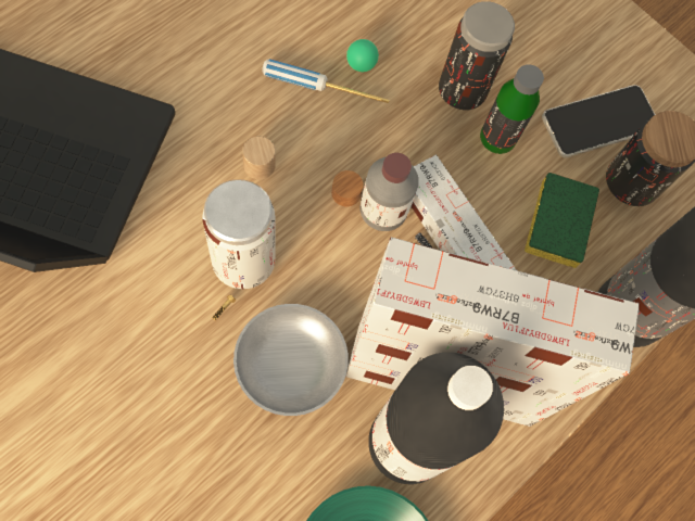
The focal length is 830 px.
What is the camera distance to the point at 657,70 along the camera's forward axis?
1090 millimetres

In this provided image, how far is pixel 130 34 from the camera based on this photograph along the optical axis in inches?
41.12

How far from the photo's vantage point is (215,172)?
990 mm

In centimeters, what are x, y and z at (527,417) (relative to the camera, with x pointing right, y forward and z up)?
(18.9, 88.0, -16.5)

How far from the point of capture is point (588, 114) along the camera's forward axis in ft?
3.440

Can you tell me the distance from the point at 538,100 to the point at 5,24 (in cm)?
65.5

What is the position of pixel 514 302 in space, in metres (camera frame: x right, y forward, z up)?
(0.134, 0.669, -0.033)

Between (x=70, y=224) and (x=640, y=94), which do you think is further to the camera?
(x=640, y=94)

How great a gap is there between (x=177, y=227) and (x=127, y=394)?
0.651 ft

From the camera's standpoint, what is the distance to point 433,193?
0.961 m

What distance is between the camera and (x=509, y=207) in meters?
1.005

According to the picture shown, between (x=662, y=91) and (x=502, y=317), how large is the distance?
568mm

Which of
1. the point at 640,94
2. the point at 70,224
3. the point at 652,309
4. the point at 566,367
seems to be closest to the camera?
the point at 566,367

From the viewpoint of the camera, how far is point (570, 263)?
0.974 meters

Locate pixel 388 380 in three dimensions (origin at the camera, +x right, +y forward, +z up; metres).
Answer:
(0.043, 0.884, -0.127)

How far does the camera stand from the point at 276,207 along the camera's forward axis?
0.981m

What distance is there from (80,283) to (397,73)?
46.4 centimetres

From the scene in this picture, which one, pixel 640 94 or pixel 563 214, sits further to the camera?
pixel 640 94

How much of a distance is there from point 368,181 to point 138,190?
270mm

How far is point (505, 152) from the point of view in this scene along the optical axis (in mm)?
1027

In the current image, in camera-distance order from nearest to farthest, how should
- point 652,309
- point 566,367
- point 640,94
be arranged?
point 566,367 → point 652,309 → point 640,94

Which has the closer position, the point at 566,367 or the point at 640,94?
the point at 566,367

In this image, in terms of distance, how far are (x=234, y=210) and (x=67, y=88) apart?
32.9 cm
